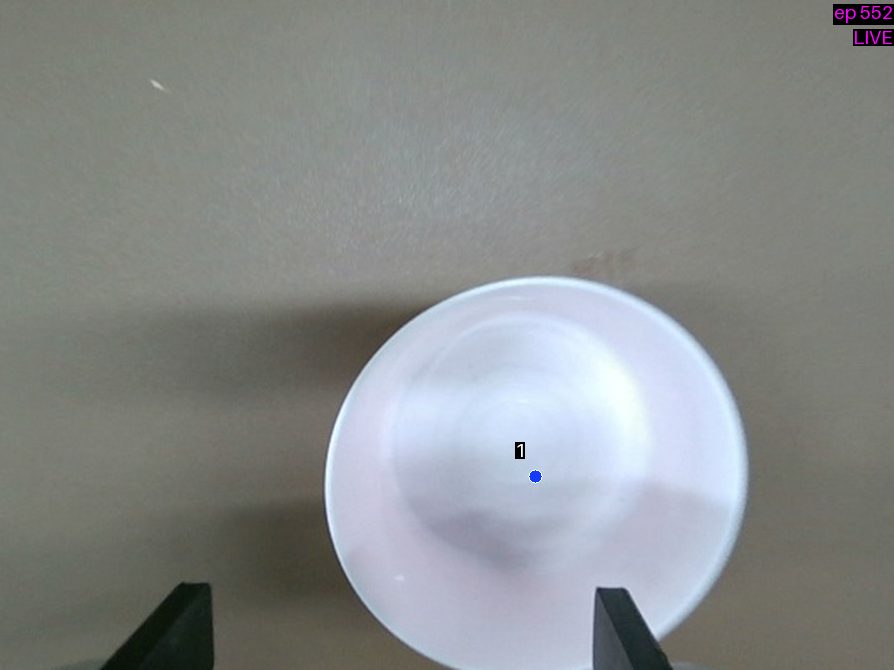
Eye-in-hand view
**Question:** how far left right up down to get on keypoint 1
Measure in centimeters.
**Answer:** I'd say 4.0 cm right and 1.8 cm up.

